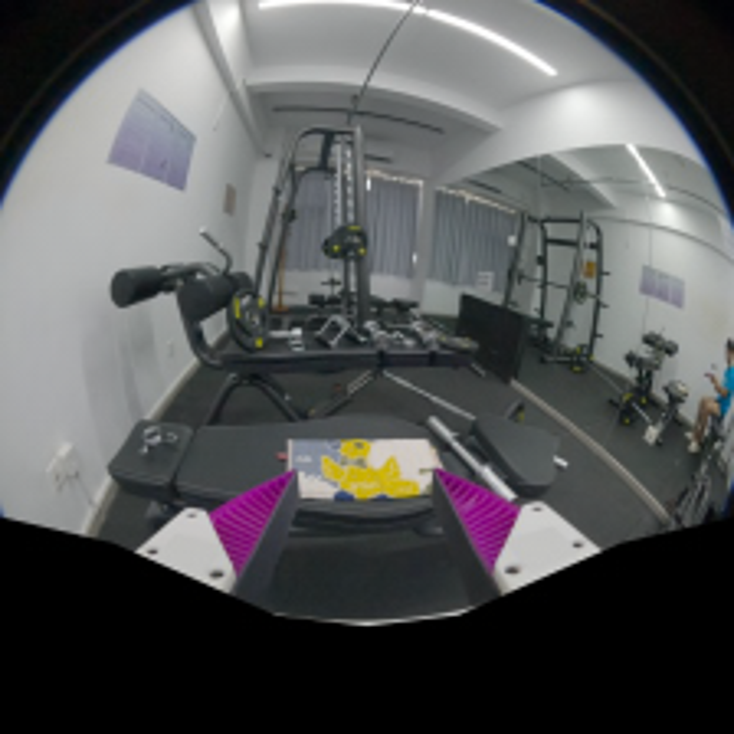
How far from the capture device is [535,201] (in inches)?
184.83

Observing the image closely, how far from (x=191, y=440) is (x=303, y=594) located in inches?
25.75

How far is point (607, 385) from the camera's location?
3.039 metres

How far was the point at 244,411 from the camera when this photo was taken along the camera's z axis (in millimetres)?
1780

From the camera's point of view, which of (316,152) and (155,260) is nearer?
(155,260)

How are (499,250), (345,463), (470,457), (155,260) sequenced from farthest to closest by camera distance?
1. (499,250)
2. (155,260)
3. (470,457)
4. (345,463)

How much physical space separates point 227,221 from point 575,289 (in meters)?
4.605

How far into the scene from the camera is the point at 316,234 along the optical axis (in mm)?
4462

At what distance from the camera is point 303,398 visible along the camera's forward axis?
201.2cm

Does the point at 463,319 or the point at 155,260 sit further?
the point at 463,319

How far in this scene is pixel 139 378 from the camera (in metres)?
1.222

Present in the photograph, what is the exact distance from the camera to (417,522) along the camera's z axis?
0.560 metres

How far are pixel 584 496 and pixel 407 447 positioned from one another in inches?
56.29

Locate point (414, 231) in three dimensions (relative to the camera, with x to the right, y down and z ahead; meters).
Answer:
(0.872, -2.500, 4.867)

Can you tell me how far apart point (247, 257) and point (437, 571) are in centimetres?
427.5

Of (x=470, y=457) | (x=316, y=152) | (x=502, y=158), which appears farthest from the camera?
(x=316, y=152)

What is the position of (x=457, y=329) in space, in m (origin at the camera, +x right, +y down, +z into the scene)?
(1.198, -0.489, 3.693)

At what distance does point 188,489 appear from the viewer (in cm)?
48.6

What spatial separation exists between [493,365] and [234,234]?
3.397 meters

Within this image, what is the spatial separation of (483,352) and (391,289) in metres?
2.610

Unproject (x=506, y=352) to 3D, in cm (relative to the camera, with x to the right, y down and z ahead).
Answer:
(142.5, -14.0, 270.8)

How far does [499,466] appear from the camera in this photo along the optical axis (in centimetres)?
71.4
